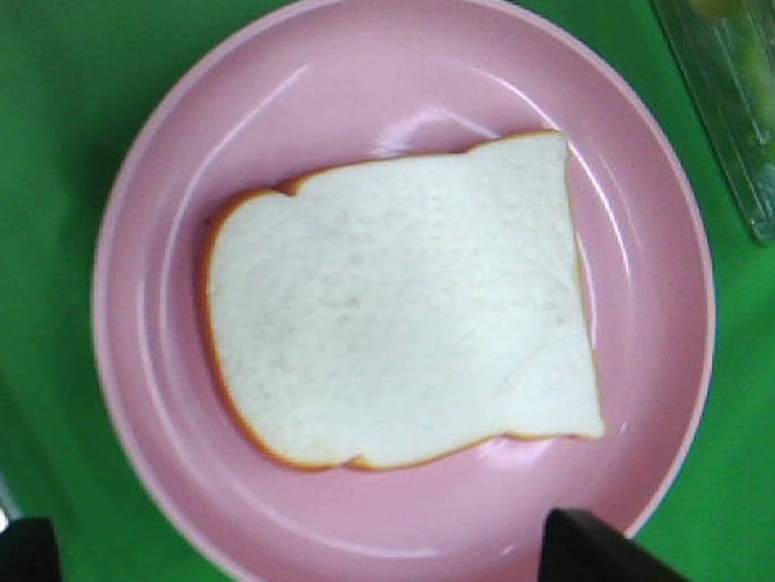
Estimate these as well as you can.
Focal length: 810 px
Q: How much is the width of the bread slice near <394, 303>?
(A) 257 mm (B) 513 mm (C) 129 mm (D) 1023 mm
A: (C)
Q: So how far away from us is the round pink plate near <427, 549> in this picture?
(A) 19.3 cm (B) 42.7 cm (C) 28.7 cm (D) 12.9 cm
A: (C)
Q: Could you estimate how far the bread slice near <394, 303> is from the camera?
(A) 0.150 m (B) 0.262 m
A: (B)
